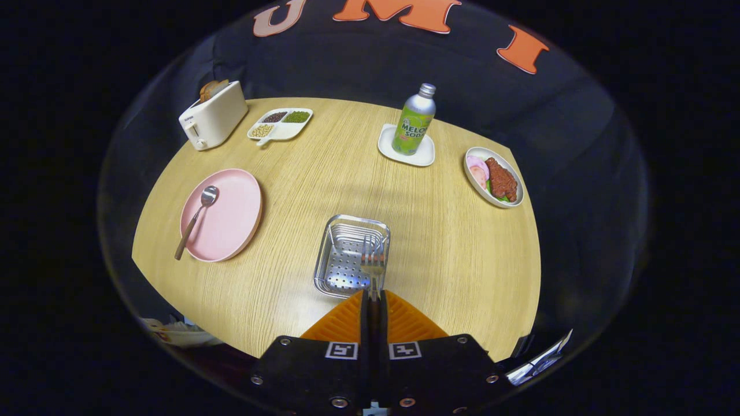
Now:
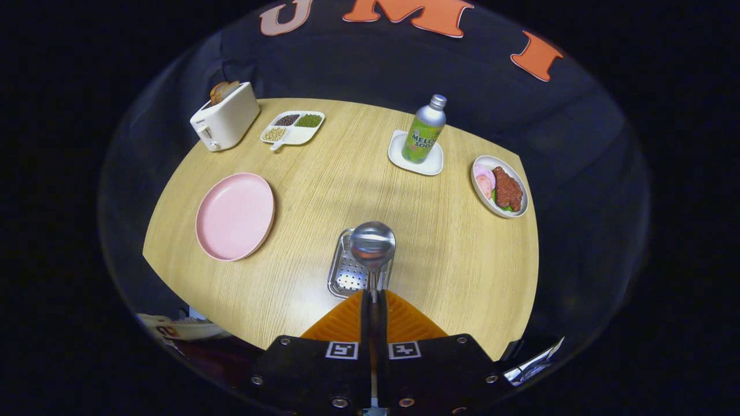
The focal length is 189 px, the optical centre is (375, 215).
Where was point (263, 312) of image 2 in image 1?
[249, 316]
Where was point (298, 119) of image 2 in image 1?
[286, 116]
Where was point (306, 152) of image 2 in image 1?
[293, 147]
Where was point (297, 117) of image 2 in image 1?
[285, 114]
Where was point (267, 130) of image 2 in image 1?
[255, 127]
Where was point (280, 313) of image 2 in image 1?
[267, 316]
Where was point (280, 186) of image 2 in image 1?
[266, 181]
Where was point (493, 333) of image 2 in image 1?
[498, 332]
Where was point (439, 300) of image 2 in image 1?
[439, 298]
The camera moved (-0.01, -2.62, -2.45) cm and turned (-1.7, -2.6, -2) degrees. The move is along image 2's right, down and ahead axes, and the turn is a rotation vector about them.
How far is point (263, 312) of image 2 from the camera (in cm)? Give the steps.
Same point in image 1: (249, 316)
Lens distortion: too large to triangulate
Depth by eye ≈ 26.0 cm
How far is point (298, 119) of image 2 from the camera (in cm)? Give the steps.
Same point in image 1: (286, 116)
Lens distortion: too large to triangulate
Depth by eye ≈ 45.0 cm
